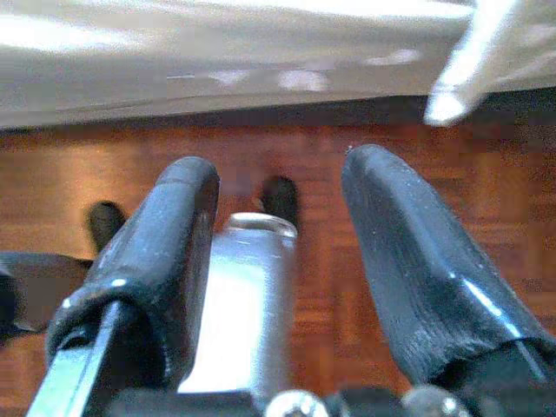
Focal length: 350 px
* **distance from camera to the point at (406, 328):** 0.06m
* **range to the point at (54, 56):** 0.25m
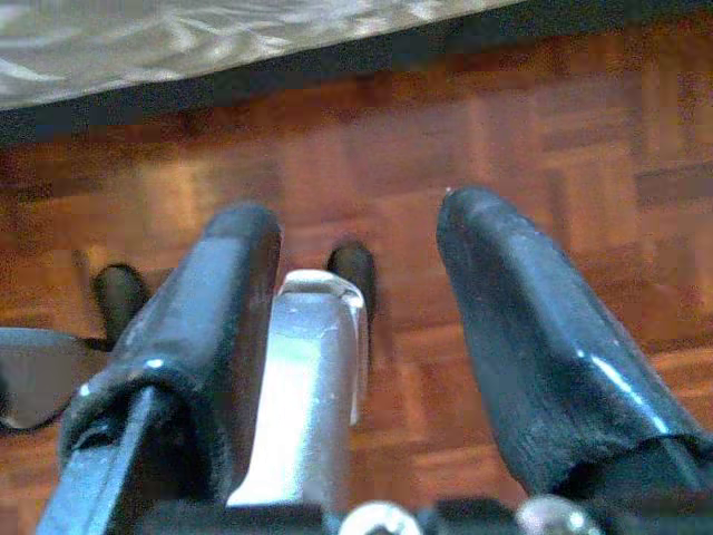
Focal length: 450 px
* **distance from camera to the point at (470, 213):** 0.08m
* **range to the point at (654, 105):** 0.67m
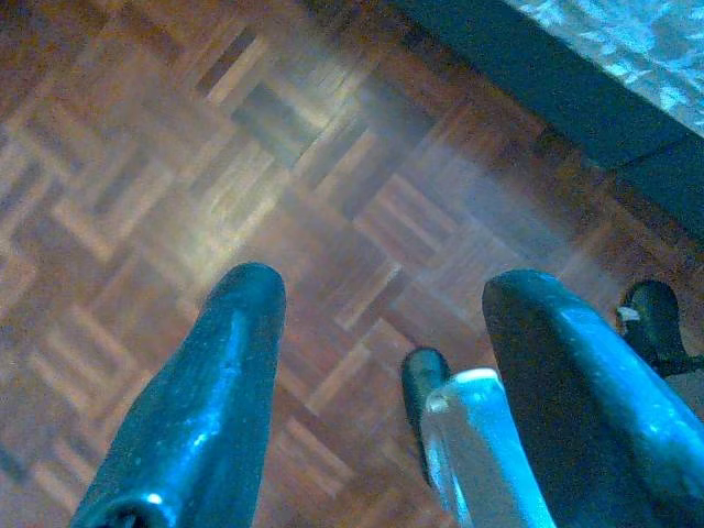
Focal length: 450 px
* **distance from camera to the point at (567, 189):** 0.64m
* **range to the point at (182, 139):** 0.69m
